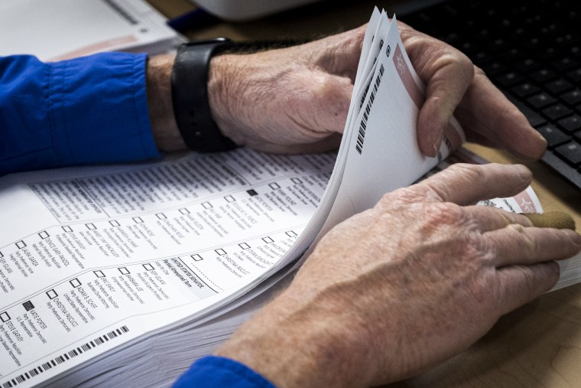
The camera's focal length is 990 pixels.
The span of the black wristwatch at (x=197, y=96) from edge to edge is 0.8 inches.
